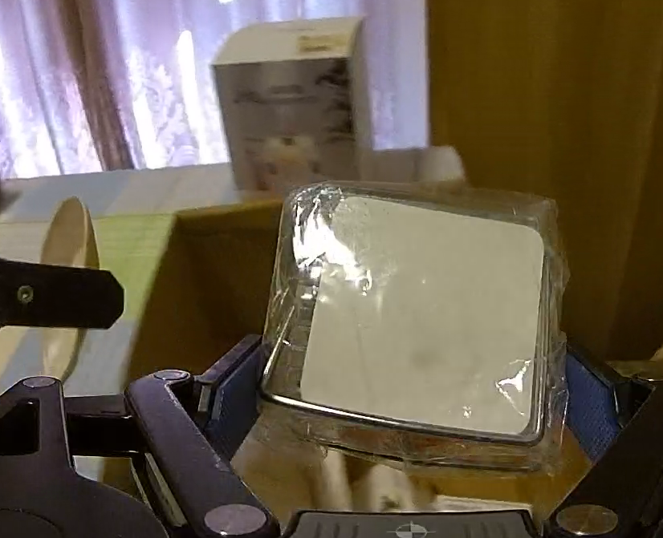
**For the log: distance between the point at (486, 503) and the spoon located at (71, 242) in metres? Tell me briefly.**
Best guess: 0.262 m.

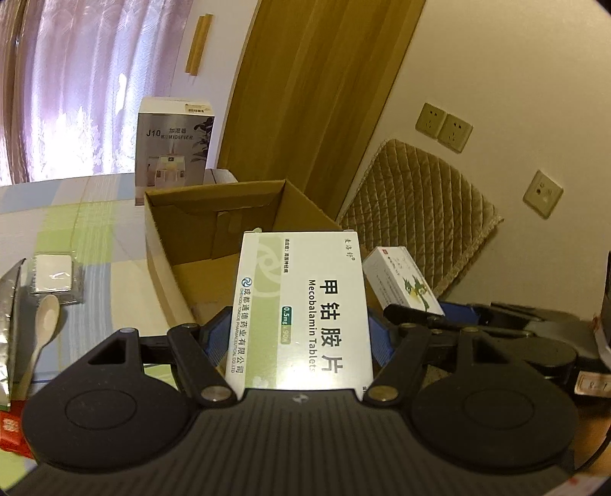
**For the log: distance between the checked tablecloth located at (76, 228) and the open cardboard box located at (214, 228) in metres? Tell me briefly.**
Best guess: 0.256 m.

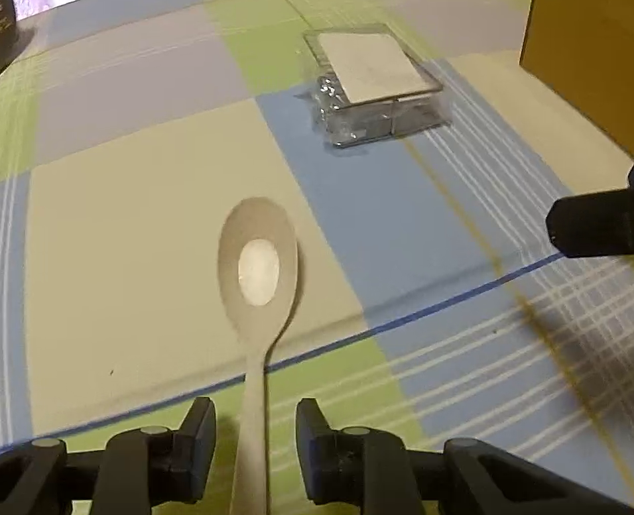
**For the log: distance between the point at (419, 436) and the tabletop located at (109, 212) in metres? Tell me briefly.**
Best guess: 0.185 m.

